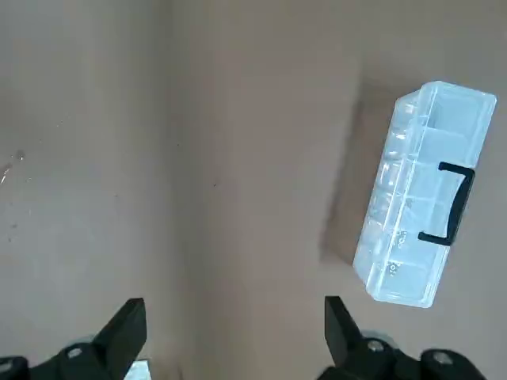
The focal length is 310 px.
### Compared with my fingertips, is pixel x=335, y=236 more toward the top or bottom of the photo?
top

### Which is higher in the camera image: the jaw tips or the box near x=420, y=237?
the box near x=420, y=237

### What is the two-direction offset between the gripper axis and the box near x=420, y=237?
right 28 cm, down 6 cm

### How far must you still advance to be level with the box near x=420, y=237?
approximately 34 cm

